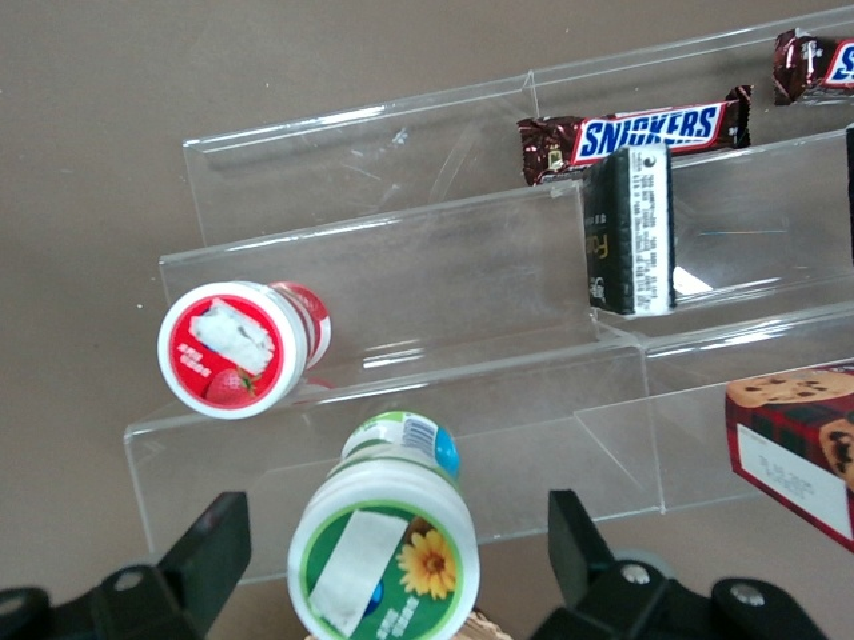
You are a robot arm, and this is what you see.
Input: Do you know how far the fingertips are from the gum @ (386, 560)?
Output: approx 1.9 cm
